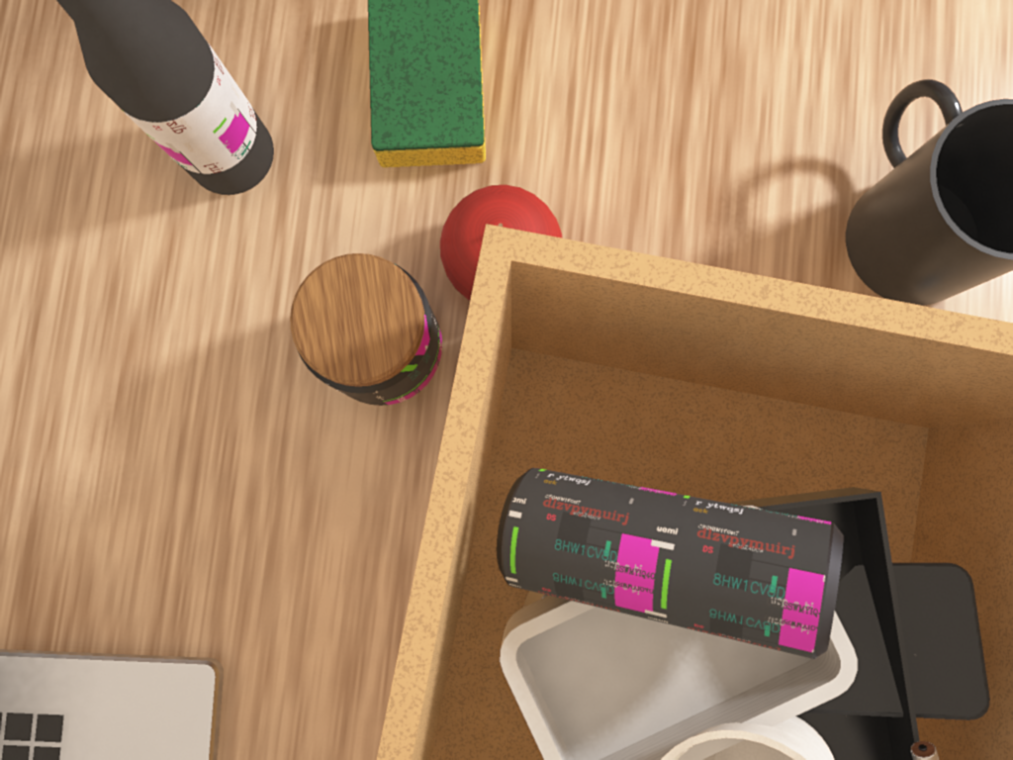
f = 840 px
What is the distance between the camera and pixel x=281, y=11?
Options: 103.9 centimeters | 184.8 centimeters | 328.8 centimeters | 58.4 centimeters
58.4 centimeters
Guess how far the mug seen at x=912, y=216 is from the lens.
Options: 47.1 centimeters | 99.9 centimeters | 22.2 centimeters
47.1 centimeters
the camera and the can seen at x=674, y=559 more than 40 centimeters apart?
Options: Yes | No
No
